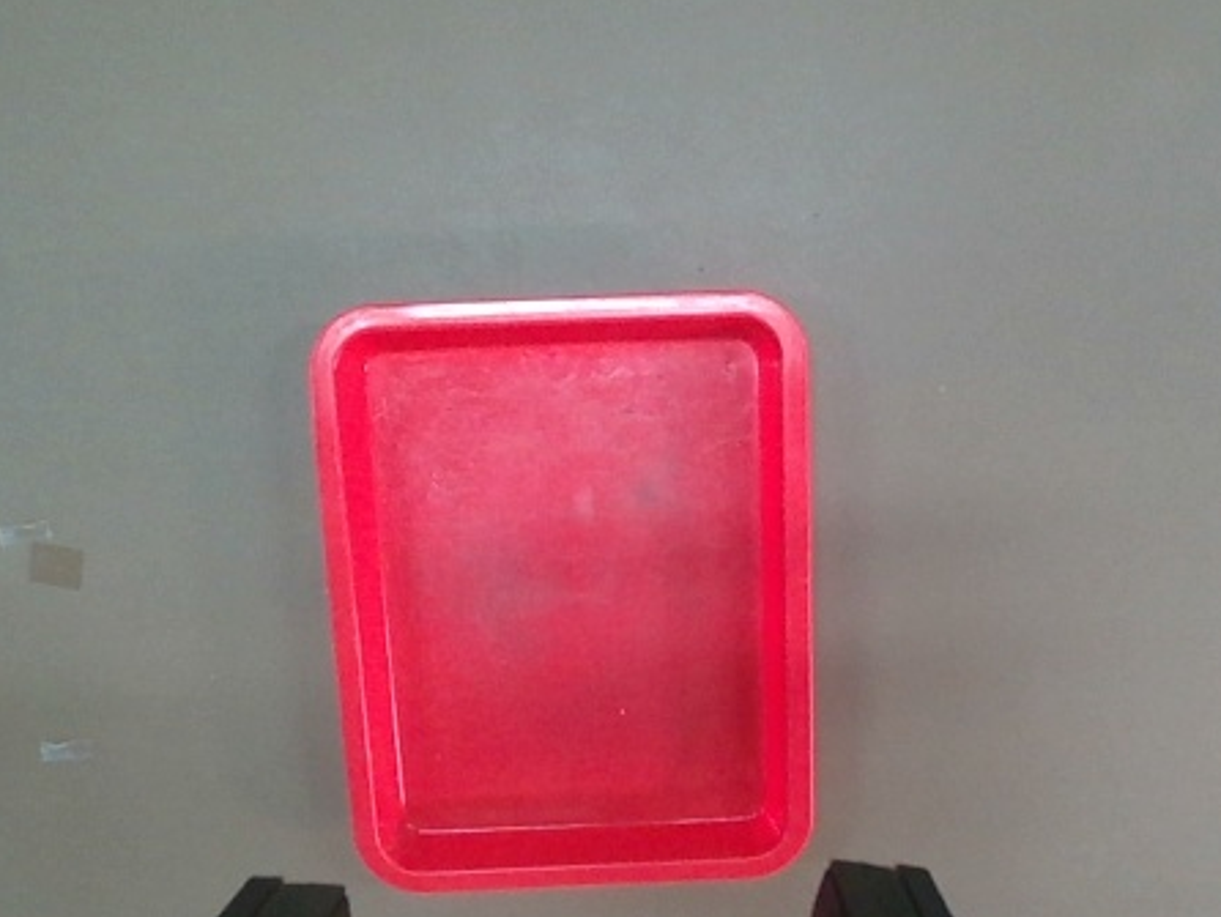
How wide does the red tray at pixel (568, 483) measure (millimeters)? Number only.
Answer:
263
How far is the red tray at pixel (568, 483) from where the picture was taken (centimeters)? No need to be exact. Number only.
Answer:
60
